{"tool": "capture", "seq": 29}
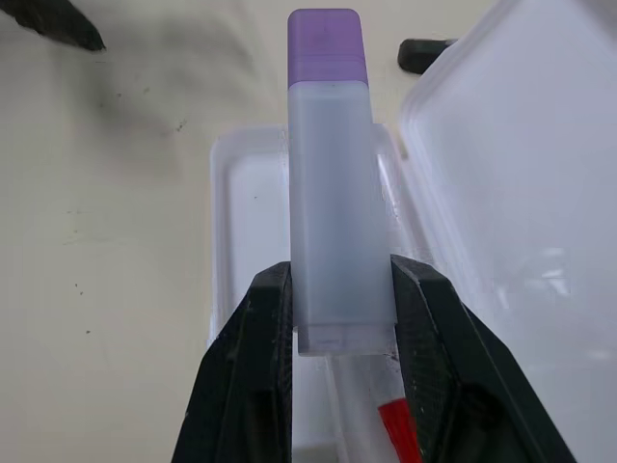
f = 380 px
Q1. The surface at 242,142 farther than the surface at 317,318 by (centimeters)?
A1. around 12.4cm

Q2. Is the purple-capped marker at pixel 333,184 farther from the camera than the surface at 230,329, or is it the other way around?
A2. the purple-capped marker at pixel 333,184

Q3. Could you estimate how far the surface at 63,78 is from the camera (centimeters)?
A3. around 23.6cm

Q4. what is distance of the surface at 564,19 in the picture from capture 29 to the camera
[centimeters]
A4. around 12.5cm

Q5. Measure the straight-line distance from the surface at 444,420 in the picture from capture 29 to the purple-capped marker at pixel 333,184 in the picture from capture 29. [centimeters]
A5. around 5.8cm

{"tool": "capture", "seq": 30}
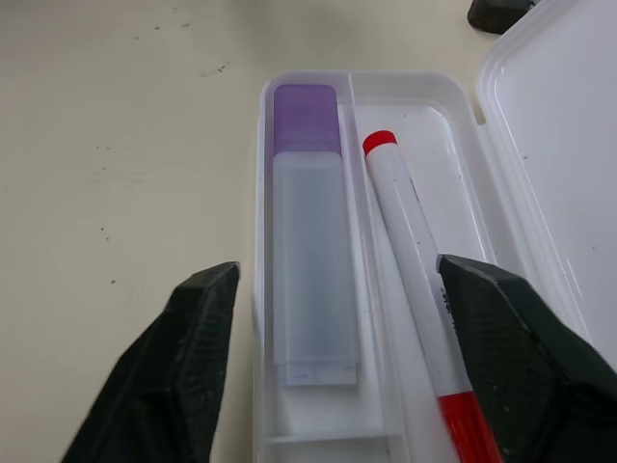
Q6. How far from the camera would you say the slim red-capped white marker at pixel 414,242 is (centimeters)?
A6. around 12.6cm

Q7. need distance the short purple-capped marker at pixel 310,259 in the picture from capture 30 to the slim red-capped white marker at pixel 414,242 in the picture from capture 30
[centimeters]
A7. around 3.5cm

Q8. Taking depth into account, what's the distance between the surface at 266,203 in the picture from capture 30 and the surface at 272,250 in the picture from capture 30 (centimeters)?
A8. around 2.0cm

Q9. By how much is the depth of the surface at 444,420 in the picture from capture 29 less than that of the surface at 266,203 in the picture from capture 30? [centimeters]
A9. 7.5cm

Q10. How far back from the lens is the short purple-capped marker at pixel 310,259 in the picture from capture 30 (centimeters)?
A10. around 12.3cm

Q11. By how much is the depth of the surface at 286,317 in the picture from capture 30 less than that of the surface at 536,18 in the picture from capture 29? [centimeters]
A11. 2.1cm

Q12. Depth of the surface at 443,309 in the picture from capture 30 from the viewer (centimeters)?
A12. around 11.4cm

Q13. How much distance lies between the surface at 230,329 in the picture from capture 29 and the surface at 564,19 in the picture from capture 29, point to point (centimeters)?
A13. around 14.5cm

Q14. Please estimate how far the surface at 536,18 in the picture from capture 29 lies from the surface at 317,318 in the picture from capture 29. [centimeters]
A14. around 13.5cm

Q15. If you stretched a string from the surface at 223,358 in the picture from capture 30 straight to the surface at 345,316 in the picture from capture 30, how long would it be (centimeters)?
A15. around 4.4cm

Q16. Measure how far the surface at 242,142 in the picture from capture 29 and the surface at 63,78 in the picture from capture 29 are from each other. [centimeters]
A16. around 12.9cm

